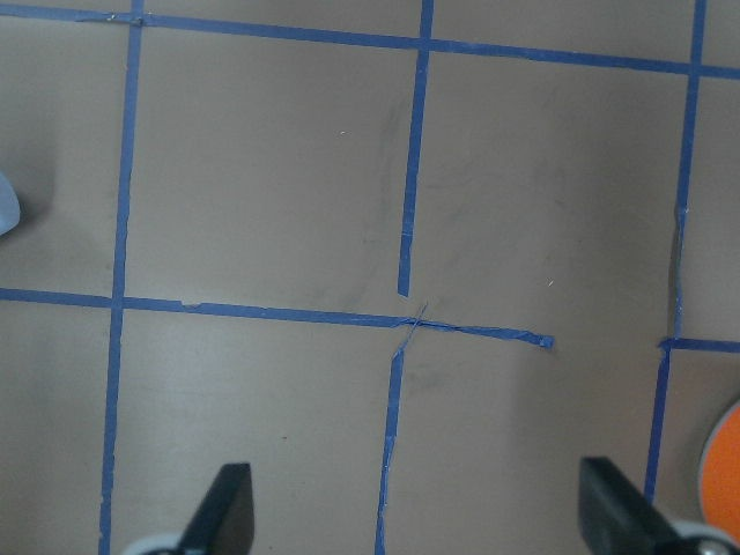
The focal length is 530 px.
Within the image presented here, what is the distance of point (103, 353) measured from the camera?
0.465 metres

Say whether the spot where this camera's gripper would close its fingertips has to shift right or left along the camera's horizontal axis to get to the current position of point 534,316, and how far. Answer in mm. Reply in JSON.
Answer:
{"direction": "right", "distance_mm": 129}

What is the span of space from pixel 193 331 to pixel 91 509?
187mm

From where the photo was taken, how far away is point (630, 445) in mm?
482

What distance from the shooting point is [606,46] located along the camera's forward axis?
0.459 meters

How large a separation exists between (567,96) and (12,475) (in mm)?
591

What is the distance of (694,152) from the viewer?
46.7 centimetres

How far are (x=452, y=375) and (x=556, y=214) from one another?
168mm

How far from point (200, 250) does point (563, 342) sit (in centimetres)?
32.9

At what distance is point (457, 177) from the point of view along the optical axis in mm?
464

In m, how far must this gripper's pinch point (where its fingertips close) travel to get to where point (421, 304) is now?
0.313

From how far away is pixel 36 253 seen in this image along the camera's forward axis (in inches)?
17.96

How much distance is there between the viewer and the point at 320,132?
45.8 centimetres

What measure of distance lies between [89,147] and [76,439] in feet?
0.839

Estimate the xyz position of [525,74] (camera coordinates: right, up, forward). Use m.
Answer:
(0.128, 0.171, 0.459)

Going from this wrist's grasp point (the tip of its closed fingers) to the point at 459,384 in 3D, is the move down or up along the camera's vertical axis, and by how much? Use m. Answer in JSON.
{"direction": "down", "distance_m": 0.038}

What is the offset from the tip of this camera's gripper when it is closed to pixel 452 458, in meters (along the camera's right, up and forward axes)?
(0.057, -0.106, 0.320)

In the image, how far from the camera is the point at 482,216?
46.6cm

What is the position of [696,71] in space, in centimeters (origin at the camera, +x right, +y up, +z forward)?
(27.8, 17.6, 46.2)

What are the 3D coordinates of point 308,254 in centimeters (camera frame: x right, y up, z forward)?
(-6.0, 1.6, 46.5)

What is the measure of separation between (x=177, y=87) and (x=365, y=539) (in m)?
0.430

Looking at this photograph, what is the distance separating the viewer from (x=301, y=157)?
459 mm
